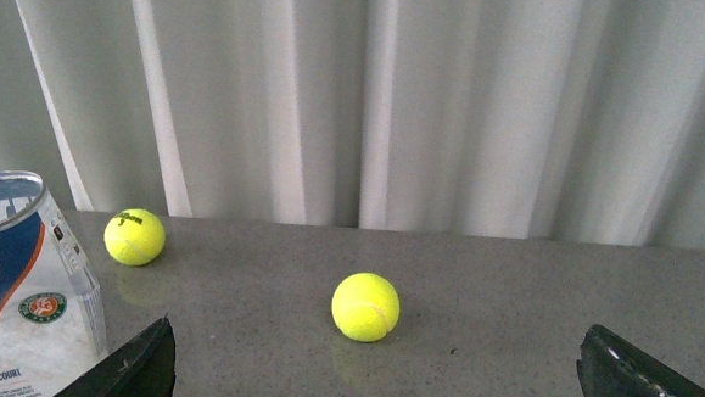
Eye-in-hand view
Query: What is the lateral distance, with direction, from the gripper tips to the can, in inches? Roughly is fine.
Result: left by 8
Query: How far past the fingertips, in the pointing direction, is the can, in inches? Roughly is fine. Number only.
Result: 6
